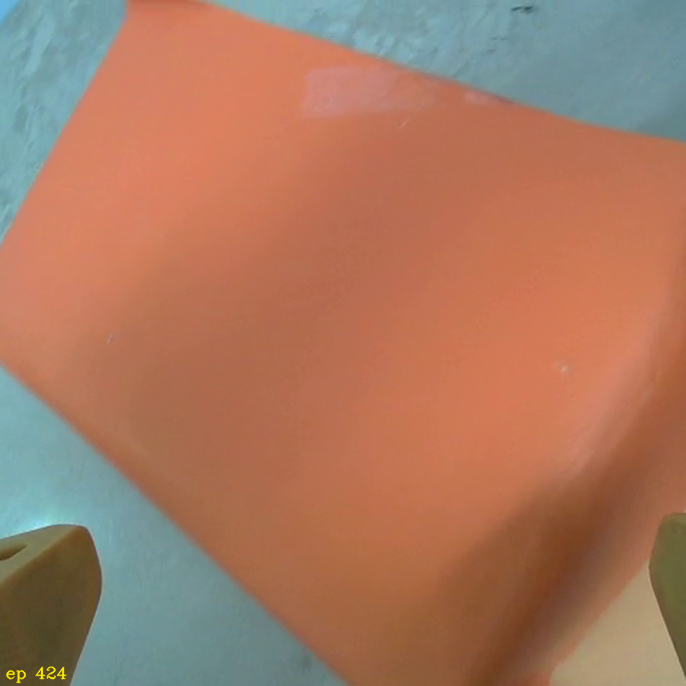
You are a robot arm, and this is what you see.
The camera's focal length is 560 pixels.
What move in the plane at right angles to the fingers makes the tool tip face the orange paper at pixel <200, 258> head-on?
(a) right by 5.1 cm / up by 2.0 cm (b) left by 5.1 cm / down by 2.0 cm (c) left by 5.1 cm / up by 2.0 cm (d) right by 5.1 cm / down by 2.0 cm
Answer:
(c)
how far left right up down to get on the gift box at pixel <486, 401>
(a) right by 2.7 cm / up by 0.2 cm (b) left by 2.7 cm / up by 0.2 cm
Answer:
(a)
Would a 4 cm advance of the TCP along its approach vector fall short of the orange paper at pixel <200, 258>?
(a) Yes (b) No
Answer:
(a)
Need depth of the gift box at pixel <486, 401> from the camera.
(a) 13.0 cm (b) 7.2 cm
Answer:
(a)
